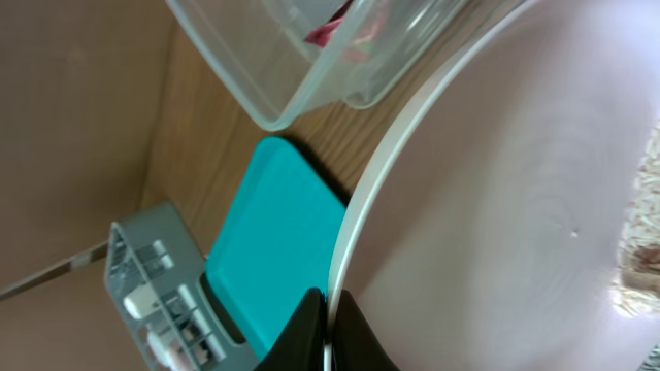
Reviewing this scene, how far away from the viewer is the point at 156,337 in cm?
76.4

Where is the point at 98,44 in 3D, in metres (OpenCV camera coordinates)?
(-0.277, -0.169, 0.401)

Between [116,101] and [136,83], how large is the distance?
4.2cm

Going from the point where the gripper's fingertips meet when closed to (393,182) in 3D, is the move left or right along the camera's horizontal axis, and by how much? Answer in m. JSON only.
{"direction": "right", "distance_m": 0.019}

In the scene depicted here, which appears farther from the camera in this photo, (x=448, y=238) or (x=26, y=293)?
(x=26, y=293)

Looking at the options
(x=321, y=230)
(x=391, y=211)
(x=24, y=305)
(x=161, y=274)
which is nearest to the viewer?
(x=391, y=211)

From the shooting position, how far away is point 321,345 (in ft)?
0.237

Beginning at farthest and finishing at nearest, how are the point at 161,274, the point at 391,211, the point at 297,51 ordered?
the point at 161,274, the point at 297,51, the point at 391,211

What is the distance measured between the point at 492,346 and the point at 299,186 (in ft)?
0.886

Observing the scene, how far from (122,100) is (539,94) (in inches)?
21.86

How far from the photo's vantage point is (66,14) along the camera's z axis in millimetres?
350

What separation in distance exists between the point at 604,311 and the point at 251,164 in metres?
0.347

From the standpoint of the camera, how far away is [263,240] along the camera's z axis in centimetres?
47.5

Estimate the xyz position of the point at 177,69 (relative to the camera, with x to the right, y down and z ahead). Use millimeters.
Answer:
(-217, -166, 483)

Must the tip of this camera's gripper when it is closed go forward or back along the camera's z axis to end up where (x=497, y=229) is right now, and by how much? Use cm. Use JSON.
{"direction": "forward", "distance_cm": 2.8}

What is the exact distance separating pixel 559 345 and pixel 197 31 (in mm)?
279

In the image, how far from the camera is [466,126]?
10.2cm

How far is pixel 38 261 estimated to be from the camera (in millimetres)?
779

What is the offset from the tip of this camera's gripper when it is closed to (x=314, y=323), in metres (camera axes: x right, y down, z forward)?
(-0.003, -0.005, -0.023)

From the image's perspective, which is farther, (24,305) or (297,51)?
(24,305)

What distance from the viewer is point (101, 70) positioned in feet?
1.425

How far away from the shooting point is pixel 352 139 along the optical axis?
312 millimetres

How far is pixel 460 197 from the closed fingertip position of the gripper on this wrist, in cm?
5.6

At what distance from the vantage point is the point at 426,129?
0.095 m

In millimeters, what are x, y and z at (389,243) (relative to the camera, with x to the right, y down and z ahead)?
(19, 18, 103)

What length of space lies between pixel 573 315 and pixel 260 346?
55.6 centimetres

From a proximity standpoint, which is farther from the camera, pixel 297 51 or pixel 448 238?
pixel 297 51
